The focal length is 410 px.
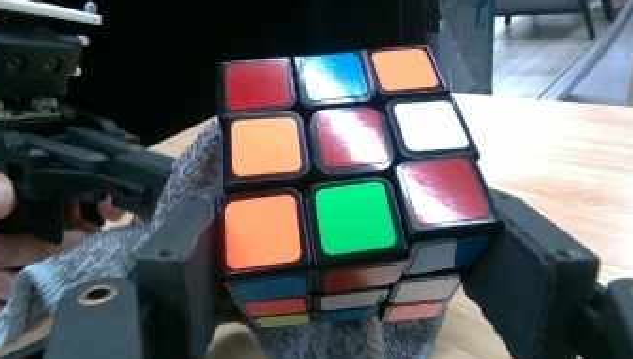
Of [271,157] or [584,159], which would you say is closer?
[271,157]

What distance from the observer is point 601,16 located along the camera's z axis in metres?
3.002

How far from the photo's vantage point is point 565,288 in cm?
6.5

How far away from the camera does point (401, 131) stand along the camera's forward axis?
0.285ft

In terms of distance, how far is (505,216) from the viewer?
80 mm

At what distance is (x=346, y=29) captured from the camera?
1484mm

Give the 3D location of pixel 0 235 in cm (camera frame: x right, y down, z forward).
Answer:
(-15.6, 2.8, 20.0)

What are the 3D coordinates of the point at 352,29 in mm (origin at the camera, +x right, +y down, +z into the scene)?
(128, -534, 1473)

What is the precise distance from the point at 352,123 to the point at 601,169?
33.1 cm

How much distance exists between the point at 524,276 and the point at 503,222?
11mm

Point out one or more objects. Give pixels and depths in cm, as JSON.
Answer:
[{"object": "puzzle cube", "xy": [348, 169], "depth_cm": 8.2}]

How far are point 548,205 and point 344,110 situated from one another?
0.274 m

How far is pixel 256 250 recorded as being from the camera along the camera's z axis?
73 millimetres

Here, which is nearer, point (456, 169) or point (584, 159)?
point (456, 169)

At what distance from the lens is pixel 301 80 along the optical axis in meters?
0.096

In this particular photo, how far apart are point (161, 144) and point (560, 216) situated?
1.600 ft

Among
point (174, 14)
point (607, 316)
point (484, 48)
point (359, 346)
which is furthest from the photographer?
point (484, 48)

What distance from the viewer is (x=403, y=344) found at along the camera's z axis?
212 millimetres
